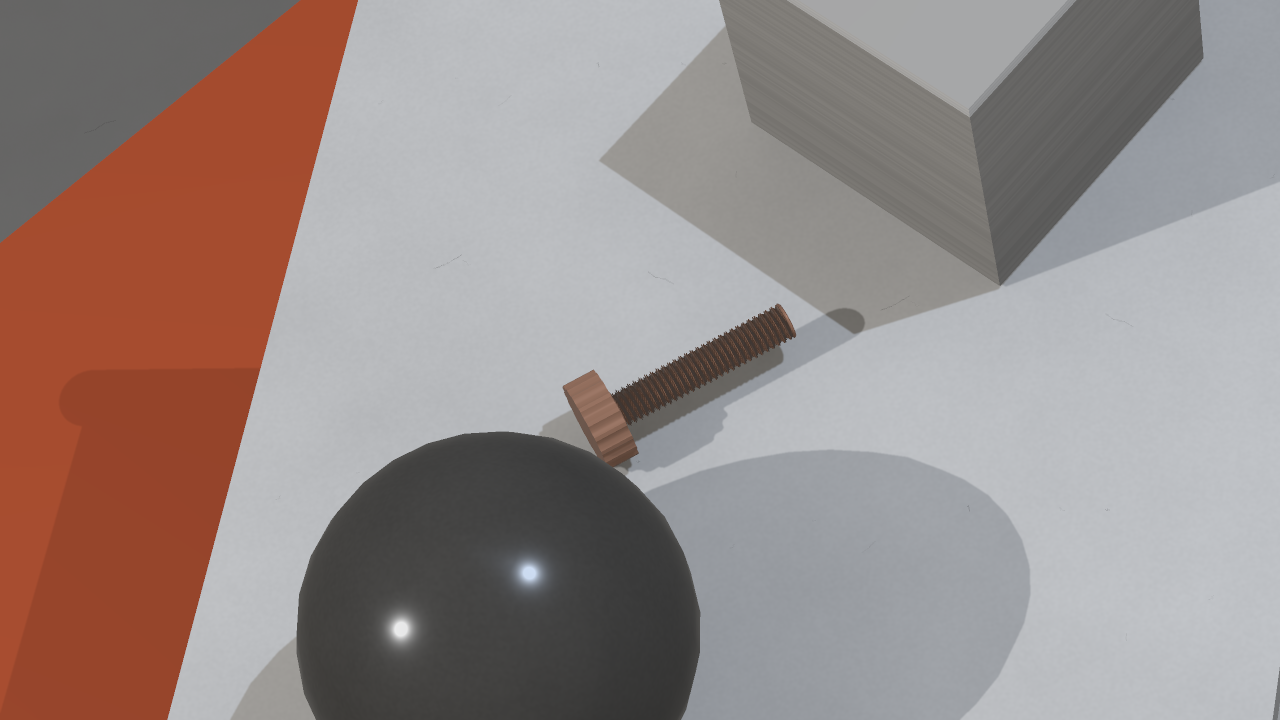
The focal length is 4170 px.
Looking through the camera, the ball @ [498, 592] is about 0.56 metres away.
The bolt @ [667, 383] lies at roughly 0.62 metres from the camera.
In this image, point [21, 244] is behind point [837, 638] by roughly 0.41 metres.
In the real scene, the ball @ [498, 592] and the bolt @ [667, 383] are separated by 0.07 metres, point to point.
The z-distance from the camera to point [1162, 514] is 0.61 metres.
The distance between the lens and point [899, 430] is 0.62 metres.
